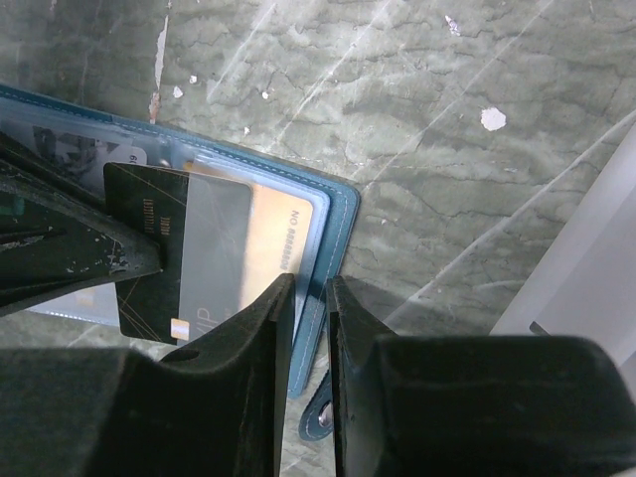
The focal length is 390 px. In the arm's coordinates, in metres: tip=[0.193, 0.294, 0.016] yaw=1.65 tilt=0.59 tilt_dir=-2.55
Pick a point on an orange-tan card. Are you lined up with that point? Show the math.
Orange-tan card: at (281, 216)
Where the gripper would land: (317, 279)
Gap right in the picture ≈ -0.013 m
Gap up in the picture ≈ 0.025 m
Picture right, in the arm's axes = (cos(yaw), sin(yaw)) = (cos(1.65), sin(1.65)) = (-0.079, 0.997)
Picture up, in the arm's axes = (-sin(yaw), cos(yaw)) = (-0.997, -0.079)
Move = gap right × picture right + gap up × picture up = -0.013 × (-0.079, 0.997) + 0.025 × (-0.997, -0.079) = (-0.024, -0.015) m
Target = tip + move = (0.193, 0.294) + (-0.024, -0.015) = (0.169, 0.279) m
Length of the move = √((-0.024)² + (-0.015)²) = 0.028 m
Lined up (within 0.02 m)? 0.028 ≥ 0.02, so no
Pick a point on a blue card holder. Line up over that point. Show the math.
Blue card holder: at (334, 199)
Where the gripper would land: (317, 279)
Gap right in the picture ≈ 0.005 m
Gap up in the picture ≈ 0.031 m
Picture right, in the arm's axes = (cos(yaw), sin(yaw)) = (cos(1.65), sin(1.65)) = (-0.079, 0.997)
Picture up, in the arm's axes = (-sin(yaw), cos(yaw)) = (-0.997, -0.079)
Move = gap right × picture right + gap up × picture up = 0.005 × (-0.079, 0.997) + 0.031 × (-0.997, -0.079) = (-0.031, 0.003) m
Target = tip + move = (0.193, 0.294) + (-0.031, 0.003) = (0.162, 0.297) m
Length of the move = √((-0.031)² + 0.003²) = 0.031 m
Lined up already (within 0.02 m)? 0.031 ≥ 0.02, so no
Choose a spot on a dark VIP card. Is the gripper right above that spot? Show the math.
Dark VIP card: at (195, 214)
Where the gripper would land: (317, 279)
Gap right in the picture ≈ -0.047 m
Gap up in the picture ≈ 0.023 m
Picture right, in the arm's axes = (cos(yaw), sin(yaw)) = (cos(1.65), sin(1.65)) = (-0.079, 0.997)
Picture up, in the arm's axes = (-sin(yaw), cos(yaw)) = (-0.997, -0.079)
Move = gap right × picture right + gap up × picture up = -0.047 × (-0.079, 0.997) + 0.023 × (-0.997, -0.079) = (-0.019, -0.049) m
Target = tip + move = (0.193, 0.294) + (-0.019, -0.049) = (0.174, 0.245) m
Length of the move = √((-0.019)² + (-0.049)²) = 0.053 m
Lined up (within 0.02 m)? 0.053 ≥ 0.02, so no
